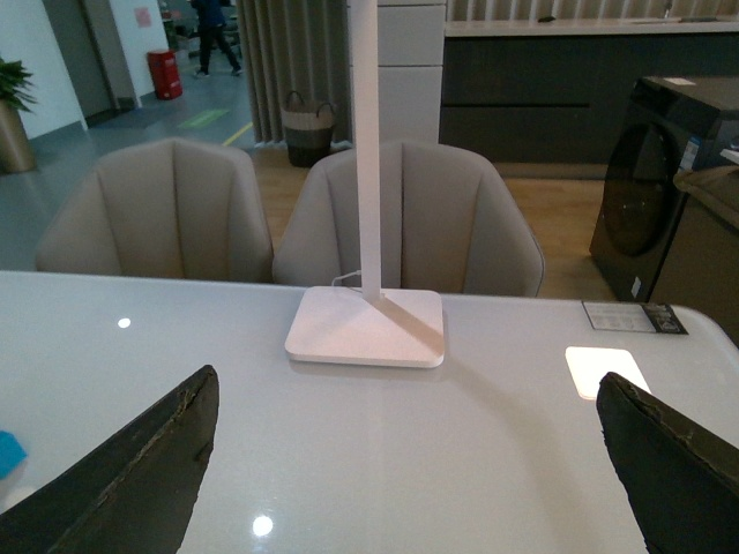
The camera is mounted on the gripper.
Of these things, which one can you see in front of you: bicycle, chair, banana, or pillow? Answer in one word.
Chair
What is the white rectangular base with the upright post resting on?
It is resting on the white tabletop.
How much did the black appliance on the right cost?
I can't tell its price from this photo.
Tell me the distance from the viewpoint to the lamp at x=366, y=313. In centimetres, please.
70.3
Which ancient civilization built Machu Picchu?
Machu Picchu was built by the Inca civilization.
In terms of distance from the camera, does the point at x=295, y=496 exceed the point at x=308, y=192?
No.
